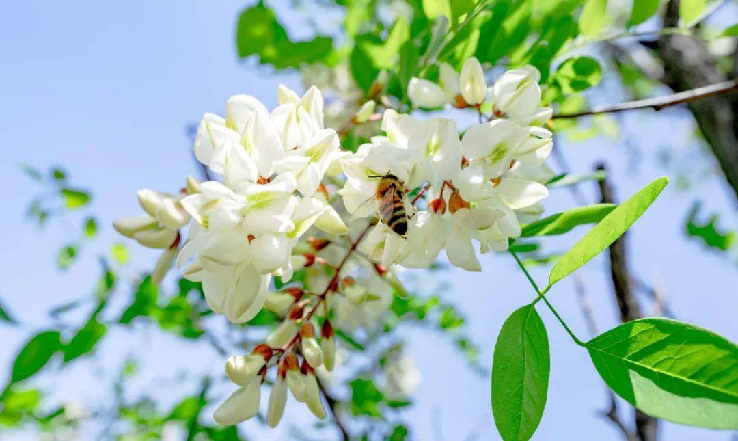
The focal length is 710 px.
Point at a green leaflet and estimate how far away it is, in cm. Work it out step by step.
Location: (519, 374)
Endpoints: (515, 439), (525, 305)
Size in the image = √((525 − 515)² + (439 − 305)²) = 134 px
True size ≈ 2.9 cm
Depth = focal length × true size ÷ size in the image = 710 × 2.9 ÷ 134 = 15.4 cm
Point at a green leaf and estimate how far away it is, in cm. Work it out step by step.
Location: (607, 230)
Endpoints: (548, 282), (667, 178)
Size in the image = √((667 − 548)² + (282 − 178)²) = 158 px
True size ≈ 3.2 cm
Depth = focal length × true size ÷ size in the image = 710 × 3.2 ÷ 158 = 14.4 cm
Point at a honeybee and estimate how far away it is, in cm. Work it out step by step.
Location: (392, 204)
Endpoints: (385, 175), (400, 235)
Size in the image = √((400 − 385)² + (235 − 175)²) = 62 px
True size ≈ 1.4 cm
Depth = focal length × true size ÷ size in the image = 710 × 1.4 ÷ 62 = 16.0 cm
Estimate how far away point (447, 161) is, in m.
0.167
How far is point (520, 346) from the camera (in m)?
0.155
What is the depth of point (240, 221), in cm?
15.1
